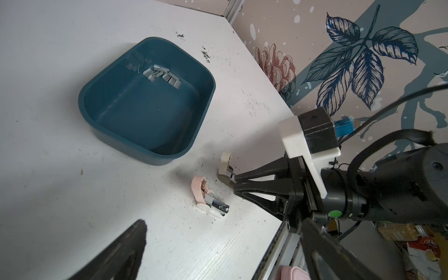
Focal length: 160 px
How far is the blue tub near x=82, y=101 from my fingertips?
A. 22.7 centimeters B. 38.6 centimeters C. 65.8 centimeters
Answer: A
